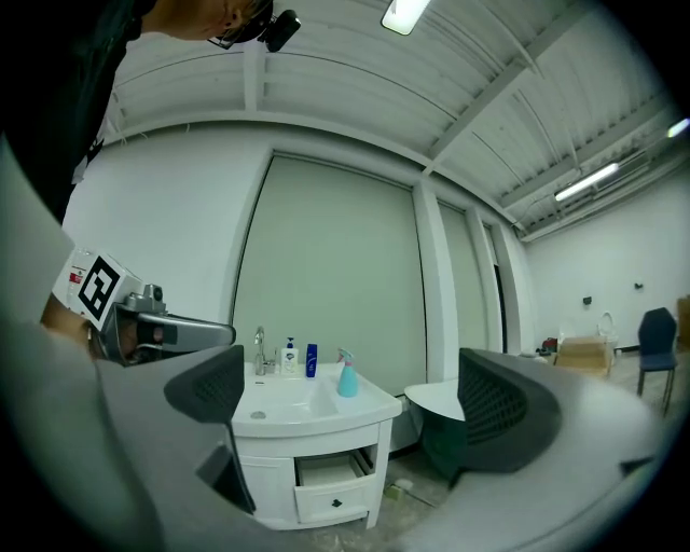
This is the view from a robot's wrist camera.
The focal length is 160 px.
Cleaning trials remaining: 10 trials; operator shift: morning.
1. Please report the distance between the lens and the spray bottle at (348, 375). Roughly is fine. Say it as you would aloud.
Sixty-one centimetres
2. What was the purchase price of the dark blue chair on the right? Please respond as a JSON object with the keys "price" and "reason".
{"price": null, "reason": "The purchase price cannot be determined from the photo."}
3. Along the viewing direction, how far away is point (366, 271)? Roughly is fine. Say it as you would aloud.
One hundred twenty-eight centimetres
4. depth from camera for point (367, 247)
Roughly is fine. Say it as you would aloud.
One hundred thirty-four centimetres
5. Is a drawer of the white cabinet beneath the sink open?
Yes, it is open.
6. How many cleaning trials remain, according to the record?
According to the record, 10 trials remain.
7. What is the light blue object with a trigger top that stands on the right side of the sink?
A spray bottle.
